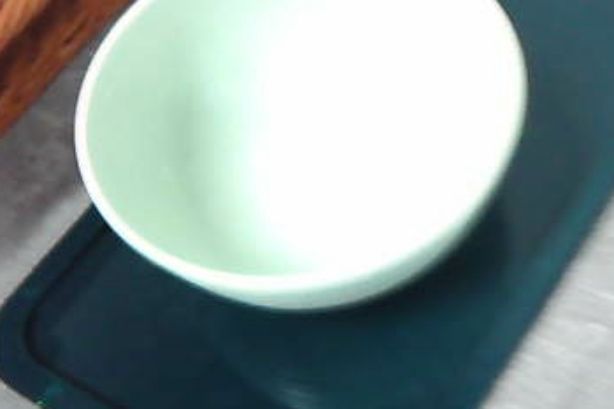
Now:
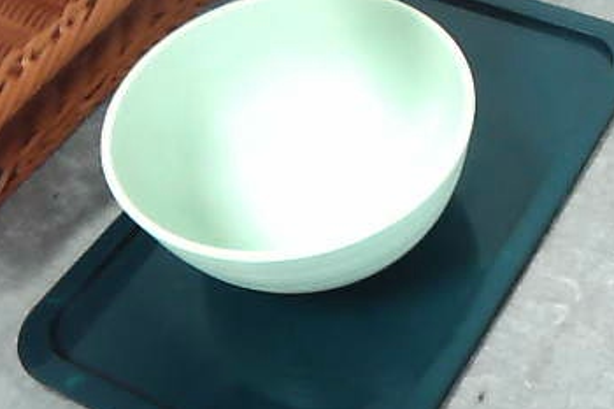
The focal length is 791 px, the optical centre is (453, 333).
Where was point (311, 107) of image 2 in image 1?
[323, 73]
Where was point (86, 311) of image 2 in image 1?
[66, 303]
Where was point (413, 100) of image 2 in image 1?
[442, 76]
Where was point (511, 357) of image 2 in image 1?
[540, 385]
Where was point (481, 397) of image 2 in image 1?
out of view
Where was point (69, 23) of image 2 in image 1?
out of view
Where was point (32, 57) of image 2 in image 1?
out of view
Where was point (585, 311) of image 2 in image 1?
out of view
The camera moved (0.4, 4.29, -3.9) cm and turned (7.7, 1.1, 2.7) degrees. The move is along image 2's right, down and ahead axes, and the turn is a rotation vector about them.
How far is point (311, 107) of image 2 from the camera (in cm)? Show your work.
Match in image 1: (323, 73)
Lens distortion: small
Corrected for the turn = (323, 73) rotated by (-7.7, -1.1, -2.7) degrees = (303, 192)
Parallax in y = 192 - 107 = 85 px
Pixels from centre = 192 - 333 = -141 px
Depth = (focal length × move down - pixels from centre × move ahead) / parallax = (791 × 4.29 - (-141) × (-3.9)) / 85 = (3393.39 - 549.9) / 85 = 2843.49 / 85 = 33.5 cm
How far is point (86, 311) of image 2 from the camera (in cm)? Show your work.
Match in image 1: (66, 303)
Lens distortion: small
Corrected for the turn = (66, 303) rotated by (-7.7, -1.1, -2.7) degrees = (46, 429)
Parallax in y = 429 - 311 = 118 px
Pixels from centre = 429 - 333 = 96 px
Depth = (focal length × move down - pixels from centre × move ahead) / parallax = (791 × 4.29 - 96 × (-3.9)) / 118 = (3393.39 - (-374.4)) / 118 = 3767.79 / 118 = 31.9 cm
